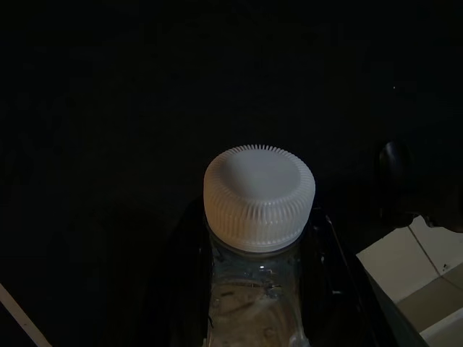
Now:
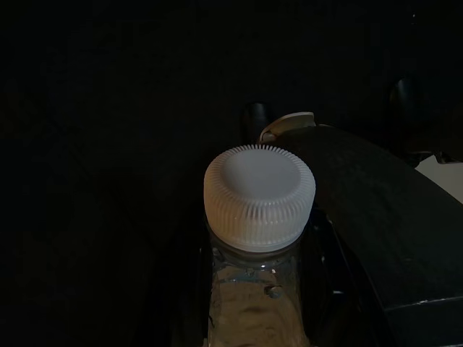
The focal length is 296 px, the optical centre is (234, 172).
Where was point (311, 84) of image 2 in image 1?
[302, 146]
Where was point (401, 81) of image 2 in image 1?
[389, 144]
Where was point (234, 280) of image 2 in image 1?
moved
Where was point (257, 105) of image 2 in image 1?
hidden
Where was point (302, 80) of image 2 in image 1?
[294, 143]
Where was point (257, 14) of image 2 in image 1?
[250, 88]
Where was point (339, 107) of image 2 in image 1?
[330, 166]
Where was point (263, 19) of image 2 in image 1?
[256, 91]
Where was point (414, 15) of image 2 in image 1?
[392, 84]
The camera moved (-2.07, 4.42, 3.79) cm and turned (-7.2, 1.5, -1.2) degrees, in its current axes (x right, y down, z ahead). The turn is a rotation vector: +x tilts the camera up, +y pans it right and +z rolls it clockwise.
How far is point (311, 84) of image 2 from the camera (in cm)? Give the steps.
Same point in image 1: (302, 146)
Lens distortion: small
Without the rotation = (302, 146) rotated by (7.2, -1.5, 1.2) degrees = (296, 110)
Parallax in y = 110 - 84 = 26 px
Pixels from centre = 110 - 172 = -62 px
Depth = (focal length * move down - pixels from centre * move ahead) / parallax = (296 * 4.42 - (-62) * 3.79) / 26 = (1308.32 - (-234.98)) / 26 = 1543.3 / 26 = 59.4 cm
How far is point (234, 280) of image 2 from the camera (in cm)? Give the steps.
Same point in image 1: it moved, so can't triangulate
Depth ≈ 7.8 cm
